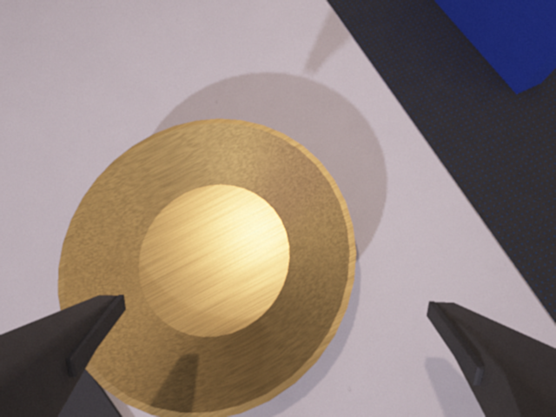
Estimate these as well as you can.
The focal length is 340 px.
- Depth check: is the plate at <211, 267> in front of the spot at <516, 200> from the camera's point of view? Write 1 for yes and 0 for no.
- 1
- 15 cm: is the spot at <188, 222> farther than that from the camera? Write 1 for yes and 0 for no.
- 1
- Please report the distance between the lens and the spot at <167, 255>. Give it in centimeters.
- Roughly 18.9 cm from the viewpoint.
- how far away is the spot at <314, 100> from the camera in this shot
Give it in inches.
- Its depth is about 8.6 in.
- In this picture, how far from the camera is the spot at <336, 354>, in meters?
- About 0.168 m.
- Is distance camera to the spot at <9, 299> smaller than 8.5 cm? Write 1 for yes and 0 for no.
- 0
